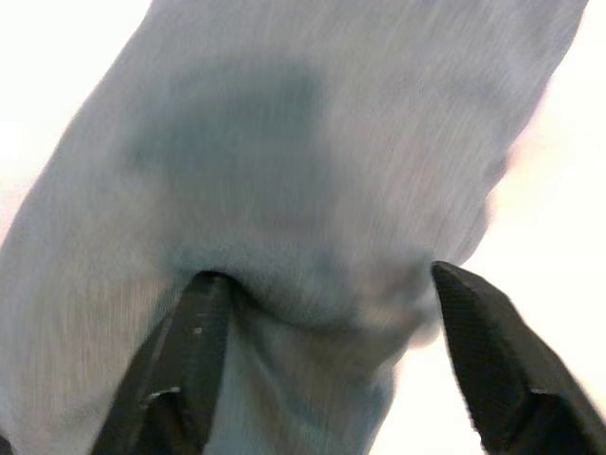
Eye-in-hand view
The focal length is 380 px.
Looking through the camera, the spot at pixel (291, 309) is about 10 centimetres away.
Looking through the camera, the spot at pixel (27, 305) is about 10 centimetres away.
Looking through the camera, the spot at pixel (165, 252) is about 10 centimetres away.
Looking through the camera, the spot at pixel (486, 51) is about 12 centimetres away.
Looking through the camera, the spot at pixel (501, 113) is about 13 centimetres away.
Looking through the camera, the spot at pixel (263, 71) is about 11 centimetres away.
